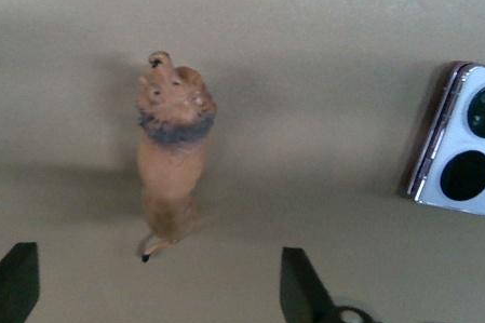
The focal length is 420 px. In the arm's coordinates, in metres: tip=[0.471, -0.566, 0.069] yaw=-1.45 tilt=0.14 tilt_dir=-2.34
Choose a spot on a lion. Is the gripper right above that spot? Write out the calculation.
Lion: at (170, 158)
Spot straight below the gripper: (158, 226)
Error right in the image ≈ 0.006 m
Error up in the image ≈ 0.039 m
Image right, in the arm's axes = (cos(yaw), sin(yaw)) = (cos(-1.45), sin(-1.45)) = (0.121, -0.993)
Image up, in the arm's axes = (-sin(yaw), cos(yaw)) = (0.993, 0.121)
Move = error right × image right + error up × image up = 0.006 × (0.121, -0.993) + 0.039 × (0.993, 0.121) = (0.039, -0.001) m
Goal = tip + move = (0.471, -0.566) + (0.039, -0.001) = (0.510, -0.567) m
Distance to move = √(0.039² + (-0.001)²) = 0.039 m
Lined up (within 0.02 m)? 0.039 ≥ 0.02, so no
